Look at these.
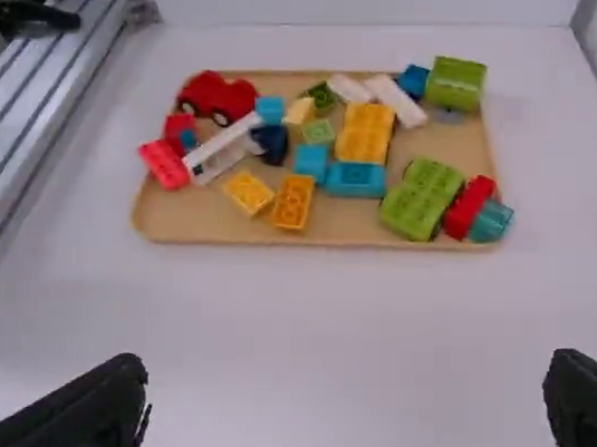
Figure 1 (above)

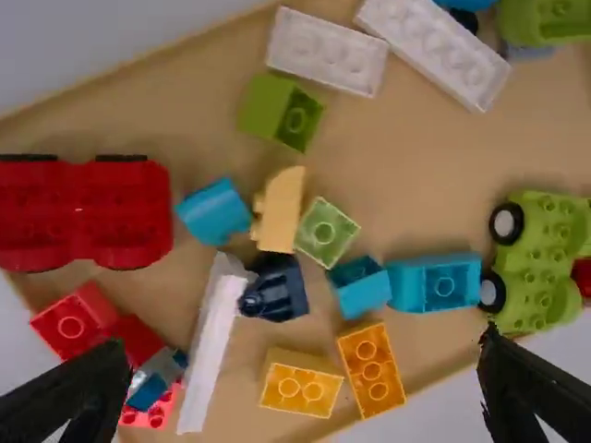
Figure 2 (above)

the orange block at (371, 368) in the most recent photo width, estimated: 3.1 centimetres
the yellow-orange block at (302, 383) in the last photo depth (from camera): 22.8 centimetres
